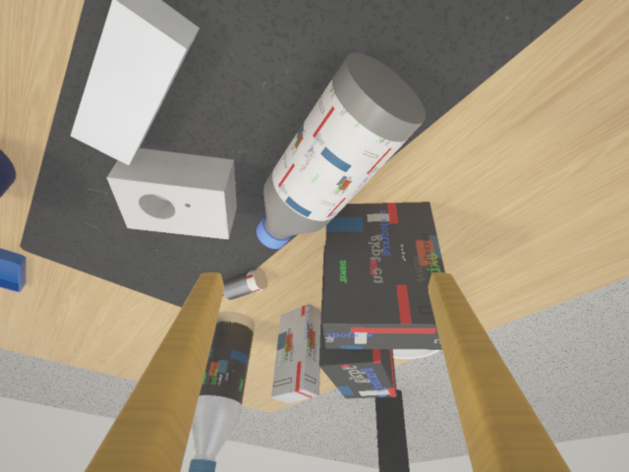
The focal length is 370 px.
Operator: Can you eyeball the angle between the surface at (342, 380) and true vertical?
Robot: 90°
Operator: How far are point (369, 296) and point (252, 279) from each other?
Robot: 17.9 centimeters
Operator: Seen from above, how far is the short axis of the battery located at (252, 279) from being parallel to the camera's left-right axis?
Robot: 55°
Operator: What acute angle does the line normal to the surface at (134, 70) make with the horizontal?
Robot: 90°
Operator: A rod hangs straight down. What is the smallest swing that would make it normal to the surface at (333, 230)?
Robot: 90°
